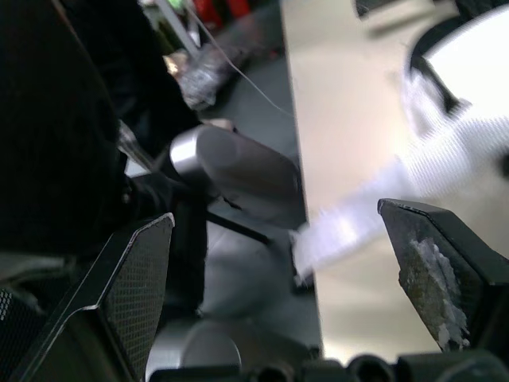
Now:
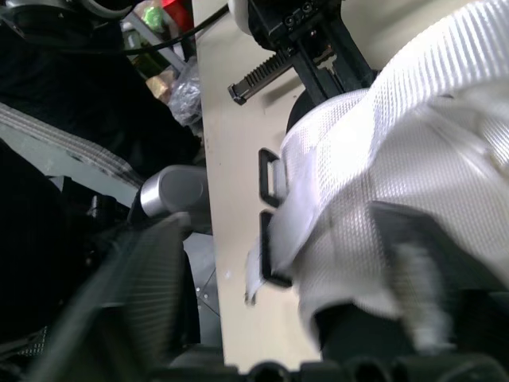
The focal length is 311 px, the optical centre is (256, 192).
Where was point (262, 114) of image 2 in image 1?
[362, 55]
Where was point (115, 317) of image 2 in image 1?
on the gripper
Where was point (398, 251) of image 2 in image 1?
on the gripper
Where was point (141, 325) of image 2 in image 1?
on the gripper
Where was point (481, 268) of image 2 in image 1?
on the gripper
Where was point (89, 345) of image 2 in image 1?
on the gripper
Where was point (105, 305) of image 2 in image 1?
on the gripper
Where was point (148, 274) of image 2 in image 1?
on the gripper
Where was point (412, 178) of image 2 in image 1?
out of view
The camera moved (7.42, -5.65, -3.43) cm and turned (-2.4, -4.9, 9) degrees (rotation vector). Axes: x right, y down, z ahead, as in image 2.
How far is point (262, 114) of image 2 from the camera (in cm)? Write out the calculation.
Match in image 1: (362, 55)
Lens distortion: small
With the camera's turn undone = (362, 55) rotated by (2.4, 4.9, -9) degrees = (370, 17)
Shift in x = 370 − 262 = 108 px
Pixels from centre = 370 − 256 = 114 px
Depth = (focal length × move right − pixels from centre × move ahead) ÷ shift = (311 × 7.42 − 114 × (-3.43)) ÷ 108 = (2307.62 − (-391.02)) ÷ 108 = 2698.64 ÷ 108 = 25.0 cm
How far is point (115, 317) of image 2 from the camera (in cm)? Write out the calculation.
Match in image 1: it moves with the camera, so can't triangulate
Estimated depth ≈ 6.5 cm
